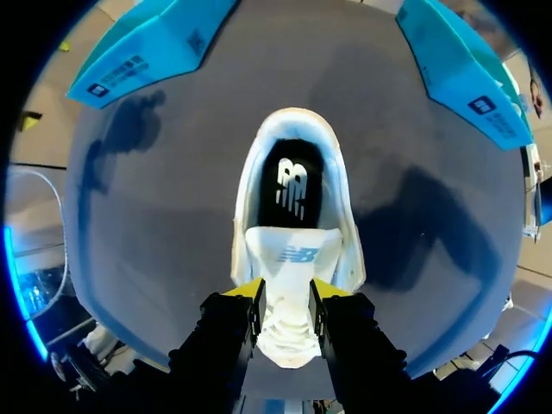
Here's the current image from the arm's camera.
Question: How far do you reckon the surface at 198,316 is from the dark insole at 292,185 in centimeters? Format: JSON
Answer: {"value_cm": 24.8}

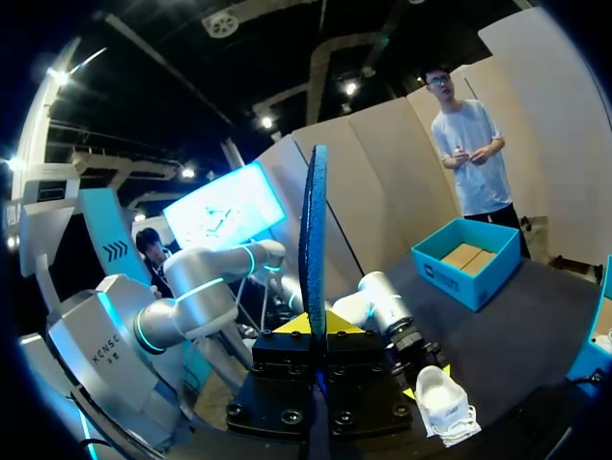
Question: How far do you reckon the surface at 242,328 is from the surface at 192,238 in centimeters? Format: JSON
Answer: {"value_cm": 135.1}

